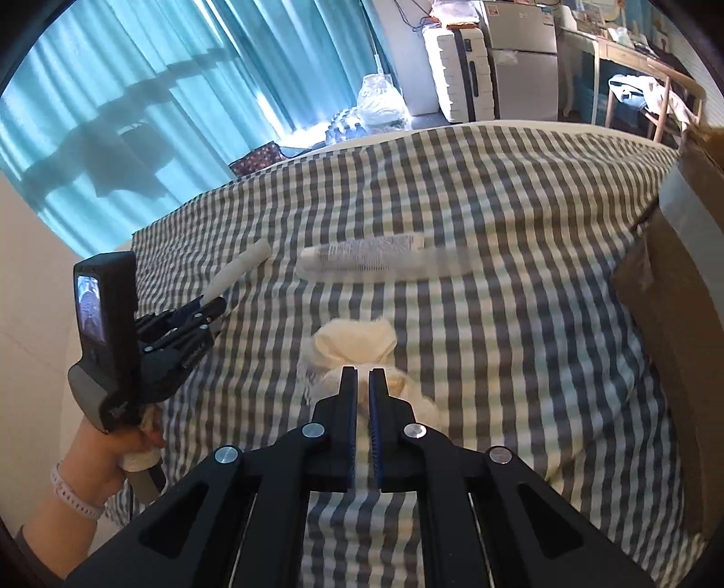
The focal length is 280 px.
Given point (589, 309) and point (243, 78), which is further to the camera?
point (243, 78)

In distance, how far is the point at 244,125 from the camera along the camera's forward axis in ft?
4.614

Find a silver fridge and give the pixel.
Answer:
[525, 50]

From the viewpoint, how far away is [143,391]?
0.136 metres

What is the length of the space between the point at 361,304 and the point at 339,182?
157 millimetres

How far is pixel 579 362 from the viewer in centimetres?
15.2

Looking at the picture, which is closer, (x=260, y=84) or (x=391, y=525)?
(x=391, y=525)

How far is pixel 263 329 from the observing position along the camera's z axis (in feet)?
0.848

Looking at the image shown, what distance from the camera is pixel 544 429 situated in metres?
0.141

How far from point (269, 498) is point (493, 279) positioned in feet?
0.680

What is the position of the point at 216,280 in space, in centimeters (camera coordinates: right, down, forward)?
(-14.4, -2.3, 25.2)

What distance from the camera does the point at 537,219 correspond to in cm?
20.0

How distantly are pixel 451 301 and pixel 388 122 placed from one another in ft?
4.436

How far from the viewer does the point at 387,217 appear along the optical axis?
25.8cm

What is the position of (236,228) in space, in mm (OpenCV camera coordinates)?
(-163, -99, 331)

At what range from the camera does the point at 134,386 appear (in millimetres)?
129

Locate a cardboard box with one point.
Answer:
(679,294)

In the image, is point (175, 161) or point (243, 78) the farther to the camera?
point (243, 78)

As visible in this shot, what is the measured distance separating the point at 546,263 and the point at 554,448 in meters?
0.143
